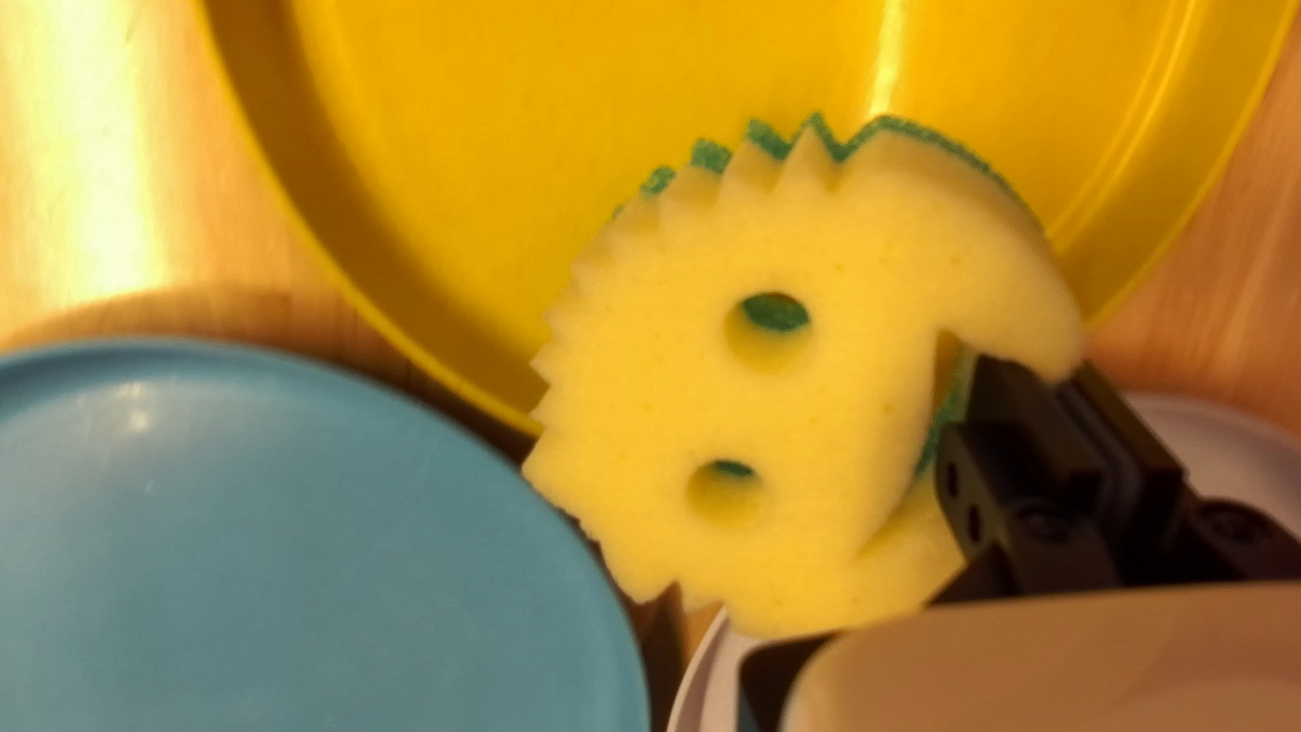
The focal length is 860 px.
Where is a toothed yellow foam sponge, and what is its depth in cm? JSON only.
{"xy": [778, 283], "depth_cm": 13.7}
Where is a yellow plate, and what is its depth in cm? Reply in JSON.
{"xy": [465, 122], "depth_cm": 21.3}
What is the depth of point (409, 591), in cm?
26.4
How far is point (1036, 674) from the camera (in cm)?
7.2
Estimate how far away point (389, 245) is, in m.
0.217
